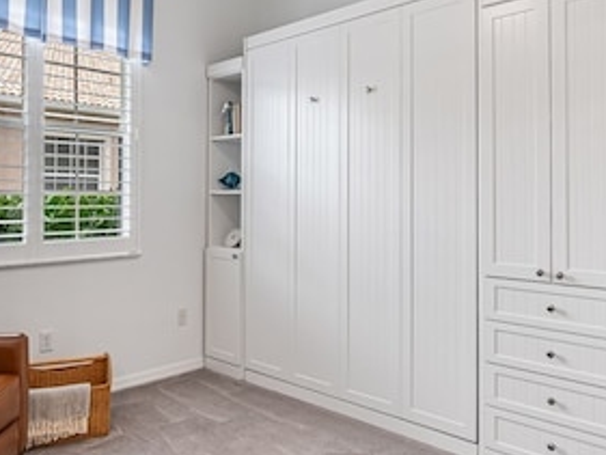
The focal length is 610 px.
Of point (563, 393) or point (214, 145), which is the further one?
point (214, 145)

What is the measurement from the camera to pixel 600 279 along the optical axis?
8.06 ft

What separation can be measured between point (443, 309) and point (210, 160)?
199cm

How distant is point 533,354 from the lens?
267cm

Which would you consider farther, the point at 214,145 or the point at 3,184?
the point at 214,145

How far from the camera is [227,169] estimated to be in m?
4.30

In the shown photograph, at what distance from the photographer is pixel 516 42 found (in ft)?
8.70

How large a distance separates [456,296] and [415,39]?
127 centimetres

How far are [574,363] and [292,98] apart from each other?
2.07 metres

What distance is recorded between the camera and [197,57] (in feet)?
13.4

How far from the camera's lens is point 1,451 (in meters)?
2.46

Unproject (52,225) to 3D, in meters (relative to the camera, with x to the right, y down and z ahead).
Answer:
(-1.42, -0.02, 3.42)

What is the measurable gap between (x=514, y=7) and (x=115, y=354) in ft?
9.51

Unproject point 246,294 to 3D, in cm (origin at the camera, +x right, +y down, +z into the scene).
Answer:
(-36, 42, 393)

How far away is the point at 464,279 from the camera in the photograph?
289cm

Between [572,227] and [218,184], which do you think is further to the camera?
[218,184]

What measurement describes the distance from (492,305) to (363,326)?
2.49 feet

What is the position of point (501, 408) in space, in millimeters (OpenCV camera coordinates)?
(869, 790, 2776)

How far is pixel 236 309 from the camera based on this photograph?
4.00 m

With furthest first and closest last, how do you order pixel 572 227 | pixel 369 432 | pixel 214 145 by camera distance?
pixel 214 145 > pixel 369 432 > pixel 572 227

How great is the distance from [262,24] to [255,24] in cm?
5

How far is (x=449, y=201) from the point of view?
9.64ft

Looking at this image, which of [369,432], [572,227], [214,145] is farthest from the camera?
[214,145]
